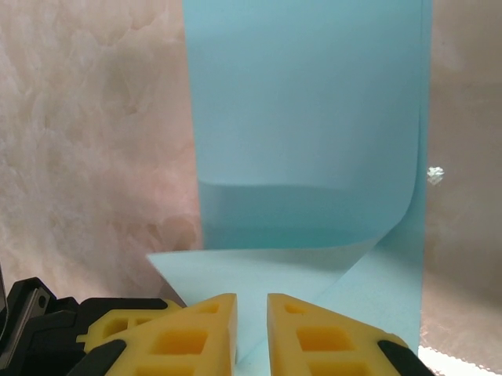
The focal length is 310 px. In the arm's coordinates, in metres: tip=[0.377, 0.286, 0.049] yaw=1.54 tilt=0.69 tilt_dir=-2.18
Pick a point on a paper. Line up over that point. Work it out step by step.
Paper: at (311, 89)
Spot straight below the gripper: (307, 270)
Error right in the image ≈ 0.001 m
Error up in the image ≈ 0.071 m
Image right, in the arm's axes = (cos(yaw), sin(yaw)) = (cos(1.54), sin(1.54)) = (0.031, 1.000)
Image up, in the arm's axes = (-sin(yaw), cos(yaw)) = (-1.000, 0.031)
Move = error right · image right + error up · image up = 0.001 · (0.031, 1.000) + 0.071 · (-1.000, 0.031) = (-0.071, 0.003) m
Goal = tip + move = (0.377, 0.286) + (-0.071, 0.003) = (0.306, 0.289) m
Length of the move = √((-0.071)² + 0.003²) = 0.071 m
Already lined up (within 0.02 m)? 0.071 ≥ 0.02, so no
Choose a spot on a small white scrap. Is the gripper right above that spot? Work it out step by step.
Small white scrap: at (434, 172)
Spot straight below the gripper: (307, 270)
Error right in the image ≈ 0.043 m
Error up in the image ≈ 0.040 m
Image right, in the arm's axes = (cos(yaw), sin(yaw)) = (cos(1.54), sin(1.54)) = (0.031, 1.000)
Image up, in the arm's axes = (-sin(yaw), cos(yaw)) = (-1.000, 0.031)
Move = error right · image right + error up · image up = 0.043 · (0.031, 1.000) + 0.040 · (-1.000, 0.031) = (-0.039, 0.044) m
Goal = tip + move = (0.377, 0.286) + (-0.039, 0.044) = (0.338, 0.330) m
Length of the move = √((-0.039)² + 0.044²) = 0.059 m
Lined up (within 0.02 m)? 0.059 ≥ 0.02, so no
